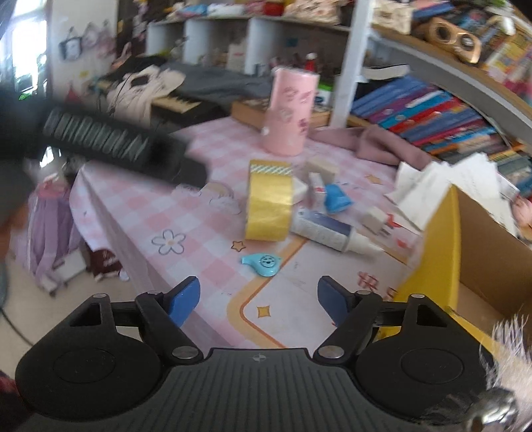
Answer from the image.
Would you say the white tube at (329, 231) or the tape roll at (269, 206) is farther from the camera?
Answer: The white tube
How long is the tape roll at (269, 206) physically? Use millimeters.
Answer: 85 mm
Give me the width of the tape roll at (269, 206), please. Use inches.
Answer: 1.8 in
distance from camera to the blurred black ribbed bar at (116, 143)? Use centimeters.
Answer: 7.9 cm
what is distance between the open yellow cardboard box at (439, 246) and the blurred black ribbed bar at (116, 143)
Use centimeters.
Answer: 24.8 cm
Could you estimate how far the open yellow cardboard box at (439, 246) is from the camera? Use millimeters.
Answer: 183 mm
